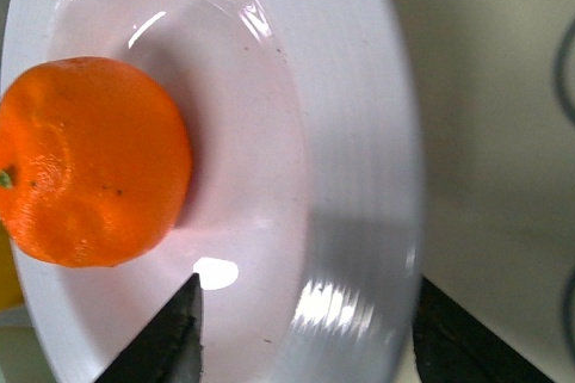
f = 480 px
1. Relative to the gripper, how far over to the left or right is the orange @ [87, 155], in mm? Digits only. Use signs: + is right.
-59
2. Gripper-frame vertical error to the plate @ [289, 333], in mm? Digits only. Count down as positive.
22
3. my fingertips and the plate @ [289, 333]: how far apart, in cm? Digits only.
2.3
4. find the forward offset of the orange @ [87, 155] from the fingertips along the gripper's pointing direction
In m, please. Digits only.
0.050
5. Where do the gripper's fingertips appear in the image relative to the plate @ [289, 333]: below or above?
above
